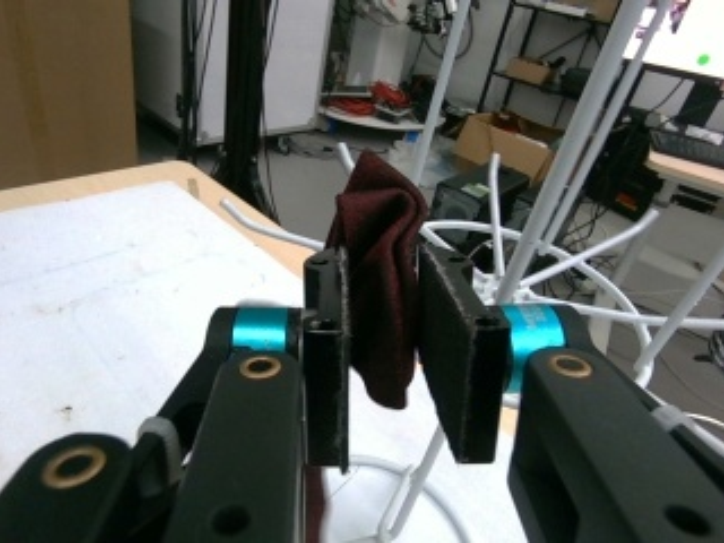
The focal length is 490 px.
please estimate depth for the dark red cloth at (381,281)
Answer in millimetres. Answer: The dark red cloth at (381,281) sits 100 millimetres from the camera.
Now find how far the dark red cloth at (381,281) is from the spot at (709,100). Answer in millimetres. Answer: The distance of the spot at (709,100) from the dark red cloth at (381,281) is about 1742 millimetres.
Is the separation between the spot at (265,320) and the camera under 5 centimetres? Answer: No
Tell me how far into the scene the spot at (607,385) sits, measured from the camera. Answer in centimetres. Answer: The spot at (607,385) is at a depth of 6.5 centimetres.
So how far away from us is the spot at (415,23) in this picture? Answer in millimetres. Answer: Relative to the camera, the spot at (415,23) sits at a depth of 2858 millimetres.
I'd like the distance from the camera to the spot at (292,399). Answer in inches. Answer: The distance between the lens and the spot at (292,399) is 2.4 inches.
